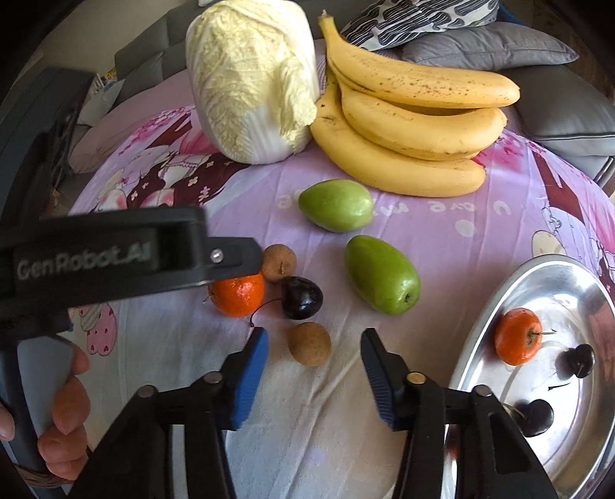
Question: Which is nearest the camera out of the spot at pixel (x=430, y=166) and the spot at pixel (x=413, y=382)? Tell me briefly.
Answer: The spot at pixel (x=413, y=382) is closest.

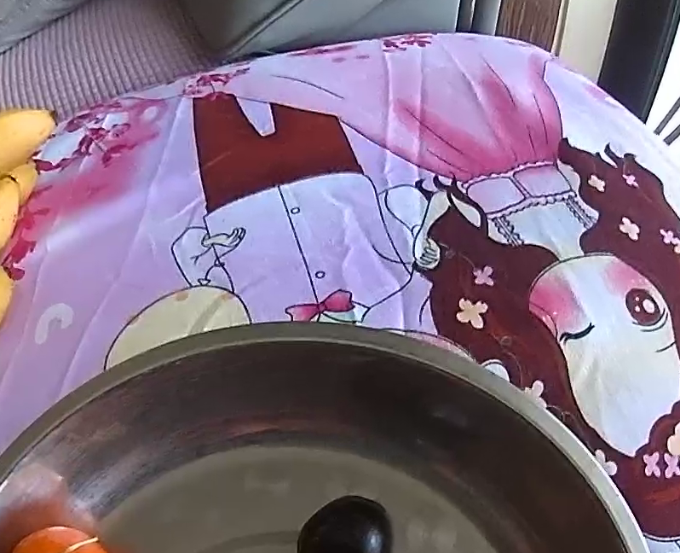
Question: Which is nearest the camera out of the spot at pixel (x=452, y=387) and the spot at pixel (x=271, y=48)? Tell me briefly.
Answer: The spot at pixel (x=452, y=387) is closest.

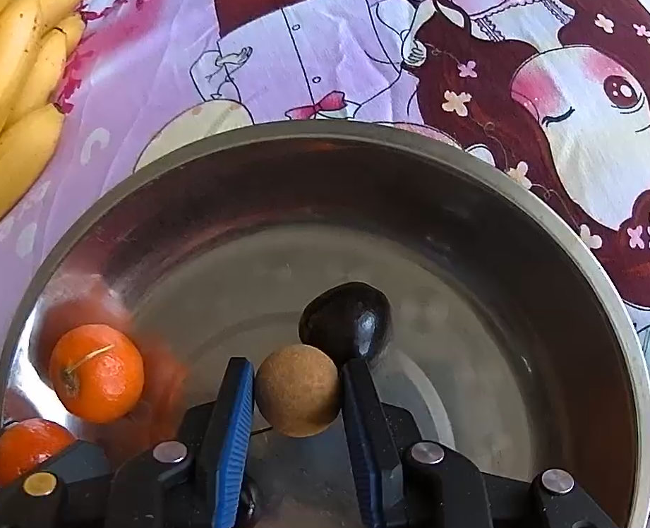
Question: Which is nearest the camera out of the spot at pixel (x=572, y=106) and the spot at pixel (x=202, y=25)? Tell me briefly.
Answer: The spot at pixel (x=572, y=106) is closest.

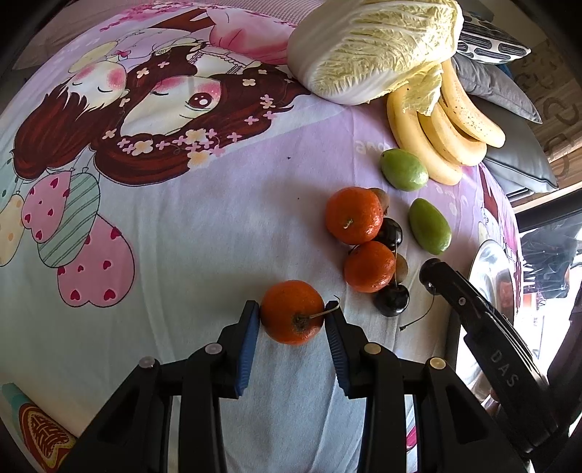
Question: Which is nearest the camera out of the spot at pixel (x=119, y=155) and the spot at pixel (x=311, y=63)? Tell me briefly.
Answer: The spot at pixel (x=119, y=155) is closest.

